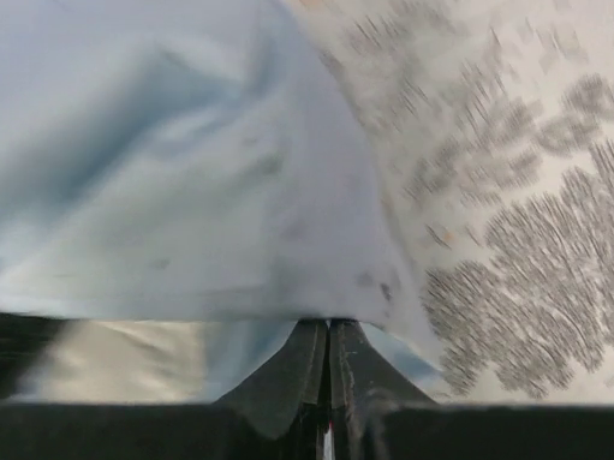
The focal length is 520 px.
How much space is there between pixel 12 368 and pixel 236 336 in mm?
70

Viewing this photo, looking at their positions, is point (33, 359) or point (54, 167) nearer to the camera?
point (54, 167)

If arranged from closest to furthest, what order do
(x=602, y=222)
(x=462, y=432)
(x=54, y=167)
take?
(x=462, y=432)
(x=54, y=167)
(x=602, y=222)

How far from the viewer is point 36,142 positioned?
0.13 m

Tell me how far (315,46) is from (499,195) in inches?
4.23

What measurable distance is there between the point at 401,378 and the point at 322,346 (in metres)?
0.02

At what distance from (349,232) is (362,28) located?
13.1 centimetres

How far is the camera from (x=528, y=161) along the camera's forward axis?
0.22 m

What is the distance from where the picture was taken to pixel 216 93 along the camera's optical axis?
148 mm

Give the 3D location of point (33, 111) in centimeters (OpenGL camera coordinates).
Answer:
(-6.8, 3.0, -13.4)

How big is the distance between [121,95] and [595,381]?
216 mm

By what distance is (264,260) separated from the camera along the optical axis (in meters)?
0.15

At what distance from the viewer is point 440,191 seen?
0.23 m

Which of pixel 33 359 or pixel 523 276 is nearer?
pixel 33 359

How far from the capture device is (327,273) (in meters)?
0.14

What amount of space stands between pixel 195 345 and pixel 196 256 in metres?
0.04

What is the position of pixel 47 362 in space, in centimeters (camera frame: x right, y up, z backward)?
(-8.3, -4.3, -16.9)

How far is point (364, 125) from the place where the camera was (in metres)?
0.24

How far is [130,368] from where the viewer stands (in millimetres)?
176

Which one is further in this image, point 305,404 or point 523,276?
point 523,276

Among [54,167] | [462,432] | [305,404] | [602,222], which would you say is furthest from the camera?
[602,222]

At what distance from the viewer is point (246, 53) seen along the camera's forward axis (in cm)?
14.7

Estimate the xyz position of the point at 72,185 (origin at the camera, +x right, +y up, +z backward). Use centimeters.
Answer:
(-6.3, 1.2, -14.3)
